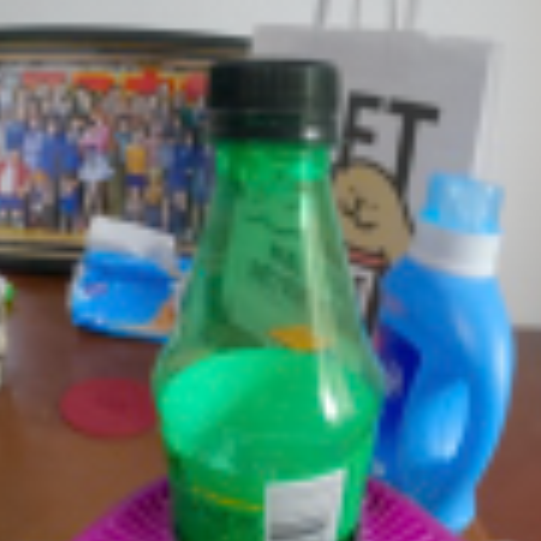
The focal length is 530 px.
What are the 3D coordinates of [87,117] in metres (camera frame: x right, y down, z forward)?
(-0.257, -0.216, 0.687)

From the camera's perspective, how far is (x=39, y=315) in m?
0.591

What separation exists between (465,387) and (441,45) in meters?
0.277

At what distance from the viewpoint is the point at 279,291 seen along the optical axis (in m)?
0.098

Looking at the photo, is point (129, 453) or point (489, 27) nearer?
point (129, 453)

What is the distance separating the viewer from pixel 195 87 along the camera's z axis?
2.334 feet

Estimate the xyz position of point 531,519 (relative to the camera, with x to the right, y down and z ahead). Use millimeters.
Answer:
(266, 252, 441)

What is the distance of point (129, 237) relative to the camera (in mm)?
572

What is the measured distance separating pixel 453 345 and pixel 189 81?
1.838ft

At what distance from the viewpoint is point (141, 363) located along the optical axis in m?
0.527

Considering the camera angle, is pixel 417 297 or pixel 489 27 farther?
pixel 489 27

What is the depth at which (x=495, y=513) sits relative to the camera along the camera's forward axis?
45.2 cm

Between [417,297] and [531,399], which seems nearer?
[417,297]

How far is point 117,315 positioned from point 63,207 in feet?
0.745

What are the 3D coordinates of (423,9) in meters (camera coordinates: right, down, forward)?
(0.245, -0.418, 0.742)

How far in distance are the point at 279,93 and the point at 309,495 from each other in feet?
0.259

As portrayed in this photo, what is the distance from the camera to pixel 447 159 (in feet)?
1.344

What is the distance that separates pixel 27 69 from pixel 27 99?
0.153ft

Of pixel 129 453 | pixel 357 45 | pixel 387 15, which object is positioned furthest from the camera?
pixel 387 15

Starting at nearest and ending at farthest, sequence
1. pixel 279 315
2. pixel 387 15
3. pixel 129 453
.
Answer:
pixel 279 315, pixel 129 453, pixel 387 15

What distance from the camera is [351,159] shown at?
1.611 ft

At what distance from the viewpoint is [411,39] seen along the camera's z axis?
418mm

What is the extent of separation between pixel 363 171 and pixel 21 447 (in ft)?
1.266
